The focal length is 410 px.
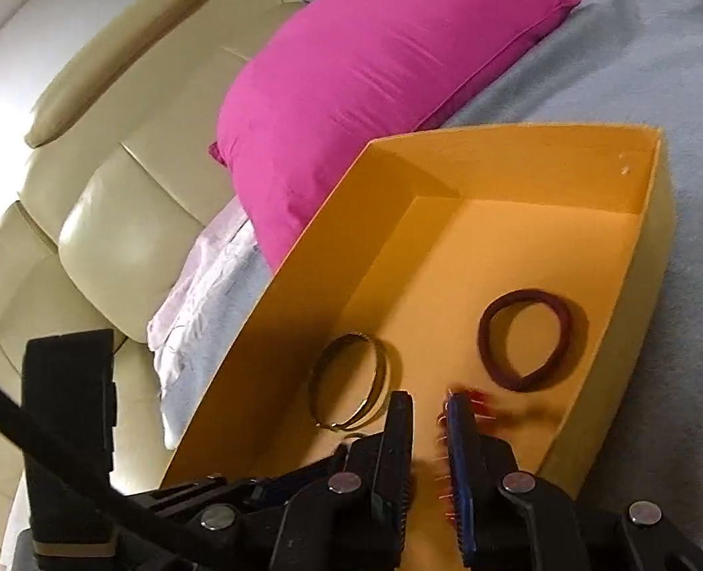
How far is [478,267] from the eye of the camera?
0.230 m

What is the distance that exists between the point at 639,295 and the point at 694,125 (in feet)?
0.602

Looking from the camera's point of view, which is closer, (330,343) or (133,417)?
(330,343)

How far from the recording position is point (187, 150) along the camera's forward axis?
1.941 ft

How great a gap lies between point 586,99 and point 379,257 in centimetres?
21.8

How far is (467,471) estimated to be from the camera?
80 mm

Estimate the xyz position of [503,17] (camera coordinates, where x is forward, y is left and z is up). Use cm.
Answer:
(30.7, -13.0, 25.5)

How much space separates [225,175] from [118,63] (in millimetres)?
390

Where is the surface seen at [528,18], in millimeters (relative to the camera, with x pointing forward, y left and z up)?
(307, -157, 262)

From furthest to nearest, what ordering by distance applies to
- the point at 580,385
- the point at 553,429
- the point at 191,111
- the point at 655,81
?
1. the point at 191,111
2. the point at 655,81
3. the point at 553,429
4. the point at 580,385

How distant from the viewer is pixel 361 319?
0.270m

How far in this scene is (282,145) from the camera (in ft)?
1.118

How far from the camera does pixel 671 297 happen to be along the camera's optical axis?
152 mm

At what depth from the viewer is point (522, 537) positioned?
0.062 meters

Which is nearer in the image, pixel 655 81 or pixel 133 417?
pixel 655 81

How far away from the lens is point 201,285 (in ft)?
1.742

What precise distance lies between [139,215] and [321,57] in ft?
1.297

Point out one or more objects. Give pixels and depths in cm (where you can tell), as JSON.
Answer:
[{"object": "cream sofa", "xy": [103, 200], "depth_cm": 59.3}, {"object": "red beads", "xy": [477, 403]}]
